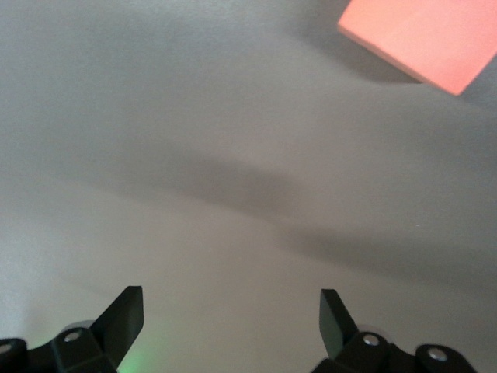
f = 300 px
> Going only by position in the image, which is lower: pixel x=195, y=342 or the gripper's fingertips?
Pixel x=195, y=342
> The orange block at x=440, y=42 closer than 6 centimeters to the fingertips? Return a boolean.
False
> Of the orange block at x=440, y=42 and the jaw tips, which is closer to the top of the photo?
The orange block at x=440, y=42
